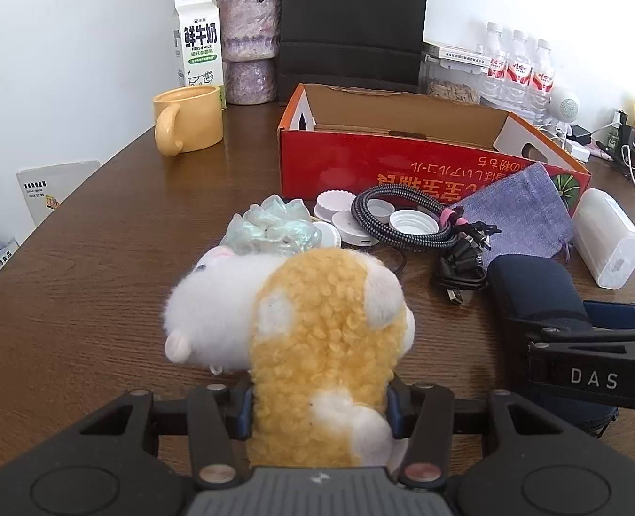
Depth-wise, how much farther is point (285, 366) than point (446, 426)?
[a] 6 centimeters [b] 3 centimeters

[b]

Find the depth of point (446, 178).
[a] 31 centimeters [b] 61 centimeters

[a]

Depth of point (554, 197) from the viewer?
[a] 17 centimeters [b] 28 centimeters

[b]

